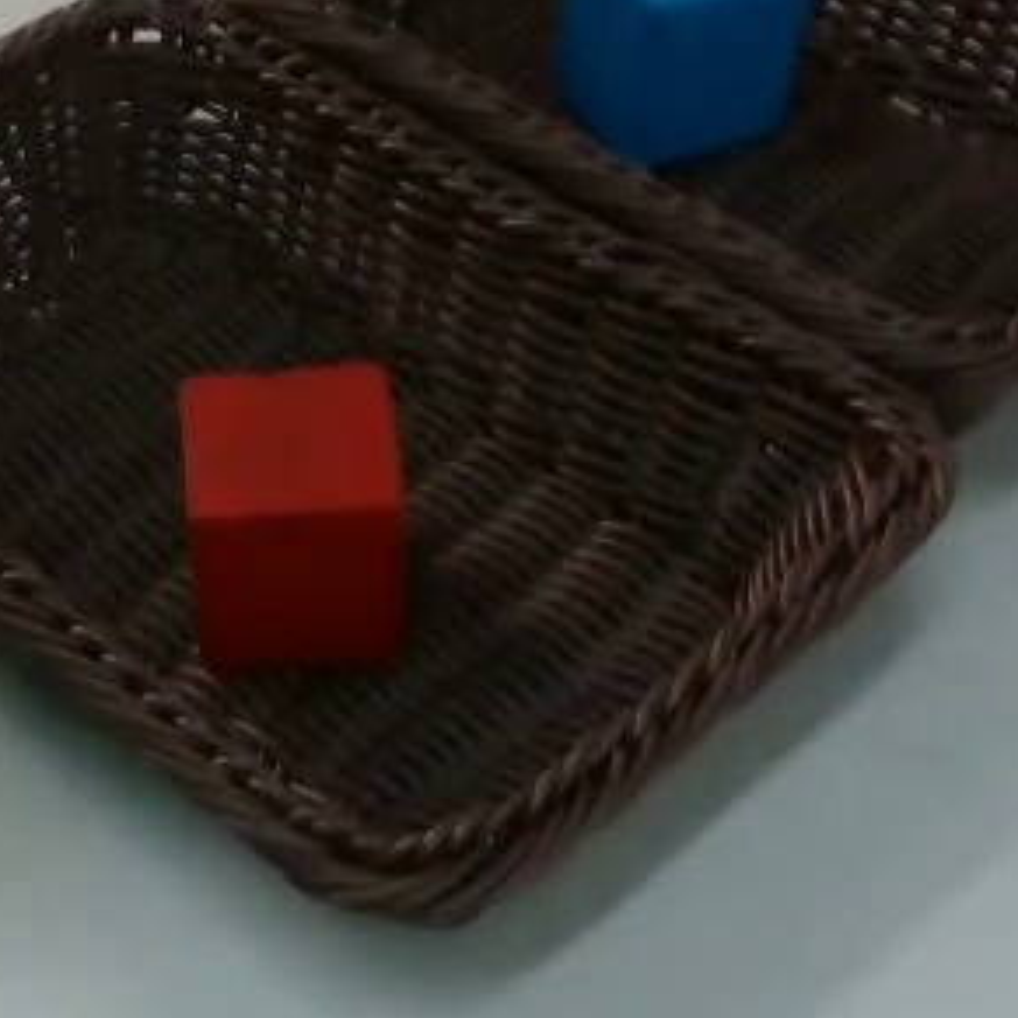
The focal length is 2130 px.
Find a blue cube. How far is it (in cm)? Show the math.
Location: (683, 12)
Edges: (561, 29), (806, 29)
Apparent size = 806 - 561 = 245 px
Physical size ≈ 6.8 cm
Depth = focal length * physical size / apparent size = 2130 * 6.8 / 245 = 59.1 cm
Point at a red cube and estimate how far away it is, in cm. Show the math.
Location: (295, 512)
Edges: (287, 372), (305, 662)
Apparent size = sqrt((305 - 287)^2 + (662 - 372)^2) = 291 px
Physical size ≈ 6.8 cm
Depth = focal length * physical size / apparent size = 2130 * 6.8 / 291 = 49.8 cm
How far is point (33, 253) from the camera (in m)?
0.606
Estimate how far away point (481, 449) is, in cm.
55.4
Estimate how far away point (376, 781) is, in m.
0.483
